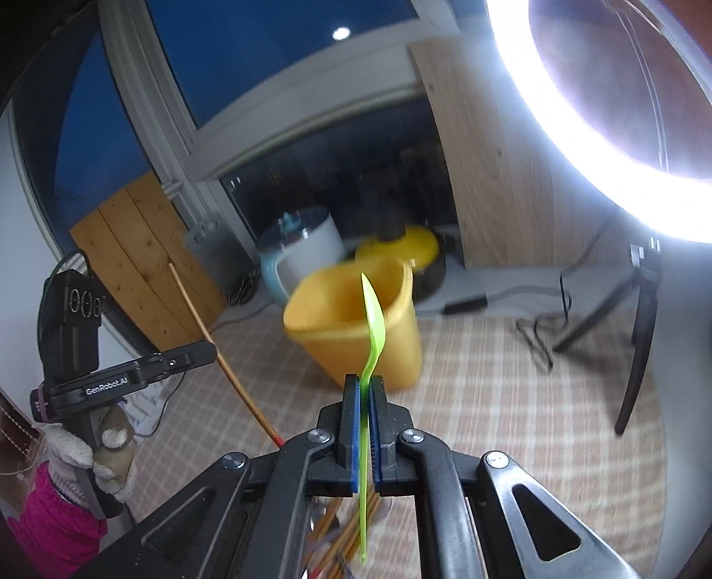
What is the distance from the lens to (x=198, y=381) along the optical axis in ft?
1.67

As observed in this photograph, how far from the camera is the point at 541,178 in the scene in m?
0.32

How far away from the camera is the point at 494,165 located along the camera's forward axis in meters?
0.35

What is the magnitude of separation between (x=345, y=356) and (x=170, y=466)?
1.363 ft

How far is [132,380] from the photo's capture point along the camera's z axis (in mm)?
132

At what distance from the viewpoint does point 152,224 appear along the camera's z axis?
51.0cm

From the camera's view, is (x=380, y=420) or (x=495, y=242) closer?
(x=380, y=420)

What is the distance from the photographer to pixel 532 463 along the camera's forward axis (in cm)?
21.2

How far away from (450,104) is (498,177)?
0.14 m

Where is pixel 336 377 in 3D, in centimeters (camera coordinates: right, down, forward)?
(-2.9, 8.9, 35.0)

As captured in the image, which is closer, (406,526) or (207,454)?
(406,526)

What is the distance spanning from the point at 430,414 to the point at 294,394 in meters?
0.21

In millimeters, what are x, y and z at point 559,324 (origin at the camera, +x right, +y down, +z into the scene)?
(290, 21, 317)

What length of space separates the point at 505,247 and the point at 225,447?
579 mm

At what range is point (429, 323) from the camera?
417mm

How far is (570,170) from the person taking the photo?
290mm

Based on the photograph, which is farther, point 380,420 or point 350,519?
point 350,519

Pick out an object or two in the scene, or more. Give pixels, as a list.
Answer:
- green spoon (373, 321)
